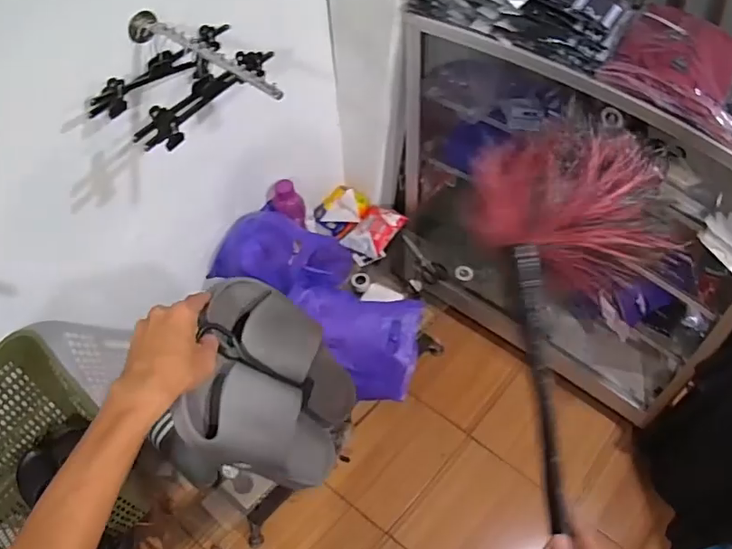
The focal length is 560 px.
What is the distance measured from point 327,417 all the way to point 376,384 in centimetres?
56.3

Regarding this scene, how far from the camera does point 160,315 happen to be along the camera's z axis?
510mm

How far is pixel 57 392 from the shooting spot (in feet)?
3.521

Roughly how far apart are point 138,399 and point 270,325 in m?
0.209

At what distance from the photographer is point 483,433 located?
1698 mm

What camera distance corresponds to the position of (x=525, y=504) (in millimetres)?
1512

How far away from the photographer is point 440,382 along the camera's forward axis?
5.881ft

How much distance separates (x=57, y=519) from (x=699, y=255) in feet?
4.905

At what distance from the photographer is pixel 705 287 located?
4.357 ft

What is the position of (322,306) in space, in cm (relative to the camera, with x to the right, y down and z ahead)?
(-9.5, 7.0, 121.2)

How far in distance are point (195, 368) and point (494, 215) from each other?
0.997 ft

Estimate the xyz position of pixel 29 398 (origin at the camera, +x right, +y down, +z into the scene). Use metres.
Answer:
(-0.752, 0.260, 1.060)

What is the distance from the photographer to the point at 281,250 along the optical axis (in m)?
1.276

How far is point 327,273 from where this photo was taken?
1.384m

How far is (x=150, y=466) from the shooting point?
158.4 cm

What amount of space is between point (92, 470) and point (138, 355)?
0.120 meters

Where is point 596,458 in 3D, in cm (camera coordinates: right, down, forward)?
(75.2, 56.1, 160.6)

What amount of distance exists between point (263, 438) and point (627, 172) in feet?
1.487
